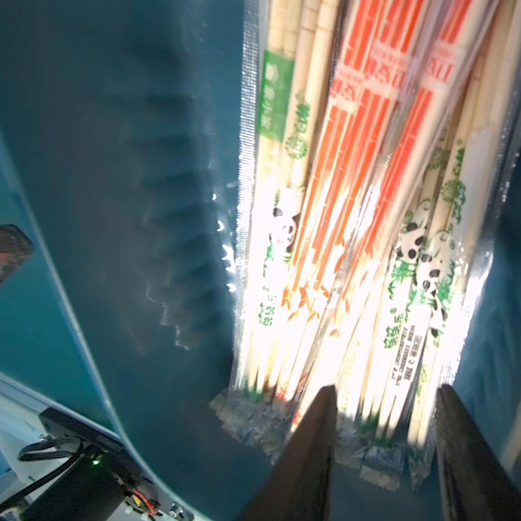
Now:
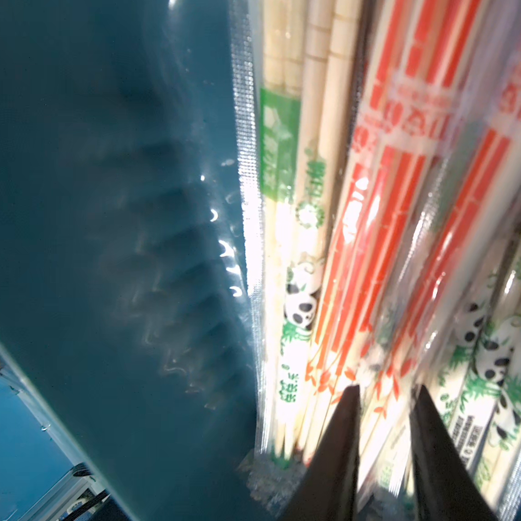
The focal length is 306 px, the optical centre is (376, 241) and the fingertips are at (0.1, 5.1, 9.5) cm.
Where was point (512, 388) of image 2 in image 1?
[440, 290]
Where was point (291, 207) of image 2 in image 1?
[282, 141]
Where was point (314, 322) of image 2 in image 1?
[293, 245]
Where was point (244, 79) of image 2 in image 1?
[251, 45]
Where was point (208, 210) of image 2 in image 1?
[205, 158]
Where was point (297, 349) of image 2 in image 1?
[277, 272]
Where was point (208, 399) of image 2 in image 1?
[183, 337]
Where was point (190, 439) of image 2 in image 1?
[168, 368]
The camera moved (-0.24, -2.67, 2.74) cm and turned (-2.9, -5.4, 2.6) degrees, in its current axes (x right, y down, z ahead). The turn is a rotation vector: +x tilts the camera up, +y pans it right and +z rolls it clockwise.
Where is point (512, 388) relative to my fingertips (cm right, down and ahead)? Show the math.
Match in image 1: (440, 290)
Lens distortion: small
Without the rotation = (440, 290) rotated by (2.9, 5.4, -2.6) degrees = (472, 272)
Disparity in y = 272 - 388 = -116 px
Pixels from centre = 272 - 241 = 31 px
Depth = (focal length * move down - pixels from centre * move ahead) / disparity = (306 * (-2.67) - 31 * 2.74) / (-116) = (-817.02 - 84.94) / (-116) = -901.96 / (-116) = 7.8 cm
Right of the camera: about 3.5 cm
Down from the camera: about 3.5 cm
From the fingertips = (right, down, depth) - fingertips = (3.5, 3.5, 7.8) - (0.1, 5.1, 9.5) = (3.4, -1.6, -1.7) cm
Between the fingers? no
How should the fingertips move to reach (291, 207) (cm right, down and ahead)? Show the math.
Match in image 1: (282, 141)
Lens distortion: small, but non-square pixels can throw off triangulation
Depth: about 7.9 cm
Right of the camera = (x - centre x) * depth / focal length = (291 - 376) * 7.9 / 306 = -2.2 cm
Down from the camera = (y - centre y) * depth / focal length = (207 - 241) * 7.9 / 306 = -0.9 cm
From the fingertips = (right, down, depth) - fingertips = (-2.2, -0.9, 7.9) - (0.1, 5.1, 9.5) = (-2.3, -6.0, -1.6) cm
Between the fingers? no
